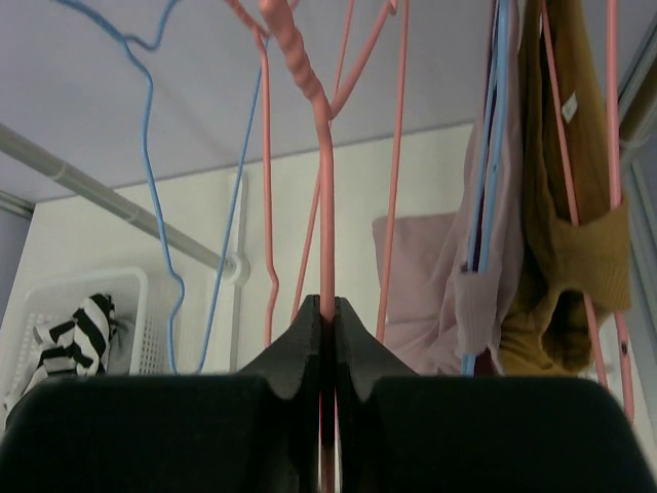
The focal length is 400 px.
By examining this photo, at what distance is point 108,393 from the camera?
0.033m

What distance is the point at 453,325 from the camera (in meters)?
0.515

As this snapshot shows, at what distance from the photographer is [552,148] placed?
29.9cm

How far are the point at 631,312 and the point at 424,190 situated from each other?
32.2 centimetres

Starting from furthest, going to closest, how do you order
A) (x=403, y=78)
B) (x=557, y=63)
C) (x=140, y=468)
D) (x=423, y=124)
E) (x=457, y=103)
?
(x=423, y=124) → (x=457, y=103) → (x=403, y=78) → (x=557, y=63) → (x=140, y=468)

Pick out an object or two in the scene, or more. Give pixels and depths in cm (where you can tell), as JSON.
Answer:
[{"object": "striped garment", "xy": [77, 328], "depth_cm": 60.3}, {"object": "white basket", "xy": [51, 307], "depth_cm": 70.3}, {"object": "pink hanger", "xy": [326, 205]}]

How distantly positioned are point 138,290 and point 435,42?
0.581m

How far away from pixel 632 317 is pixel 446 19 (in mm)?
438

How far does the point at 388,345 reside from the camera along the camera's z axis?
571 millimetres

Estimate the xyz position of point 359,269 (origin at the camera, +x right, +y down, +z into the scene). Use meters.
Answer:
(0.042, 0.029, 0.624)

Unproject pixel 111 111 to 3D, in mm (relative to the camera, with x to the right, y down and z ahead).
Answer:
(-343, -216, 617)

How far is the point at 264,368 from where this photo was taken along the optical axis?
0.081m

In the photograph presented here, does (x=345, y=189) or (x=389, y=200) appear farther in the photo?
(x=345, y=189)

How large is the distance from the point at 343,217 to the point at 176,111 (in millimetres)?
310

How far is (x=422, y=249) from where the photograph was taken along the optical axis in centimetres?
60.2

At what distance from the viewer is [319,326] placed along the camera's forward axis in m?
0.111

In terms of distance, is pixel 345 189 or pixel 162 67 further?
pixel 345 189

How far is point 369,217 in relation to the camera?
0.650m
